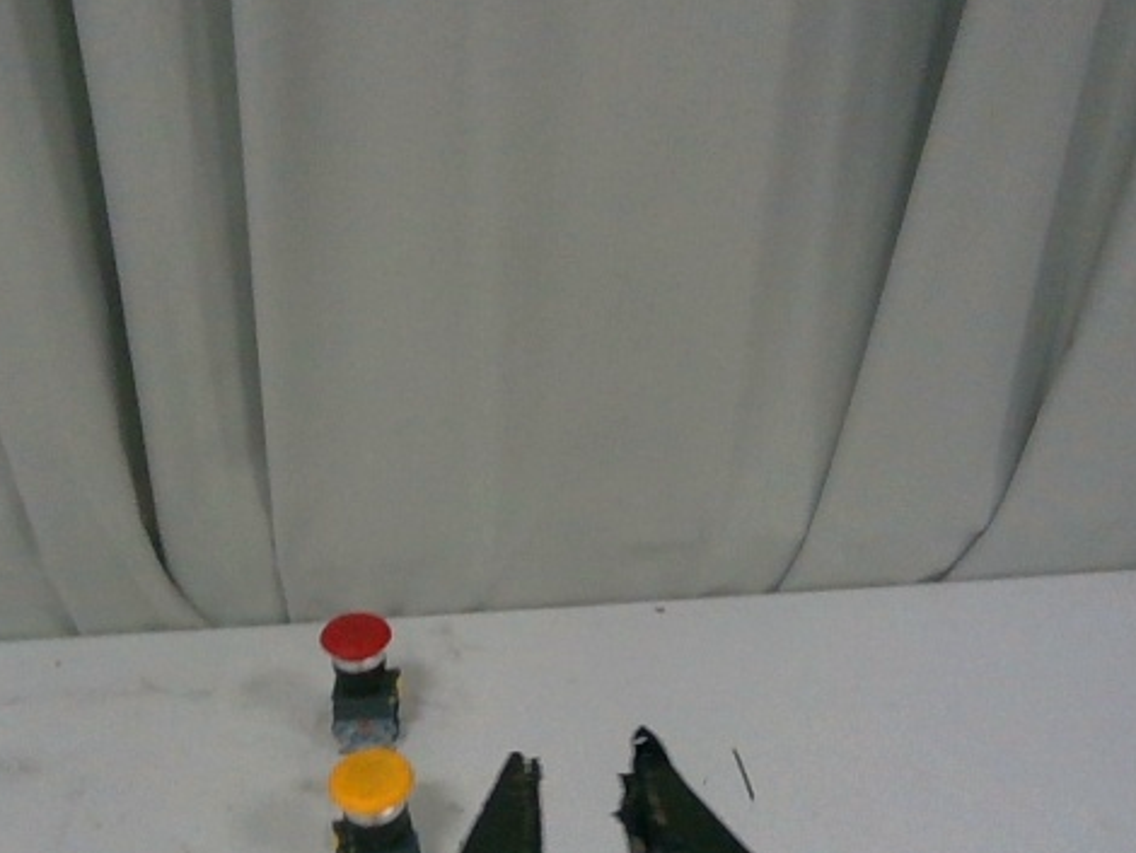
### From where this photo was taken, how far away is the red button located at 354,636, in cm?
51.5 centimeters, roughly.

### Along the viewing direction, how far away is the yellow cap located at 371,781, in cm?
It's 42.2 centimeters away.

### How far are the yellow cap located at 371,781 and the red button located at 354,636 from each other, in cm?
I get 11.0 centimeters.

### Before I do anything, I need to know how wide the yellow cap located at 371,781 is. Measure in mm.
About 37 millimeters.

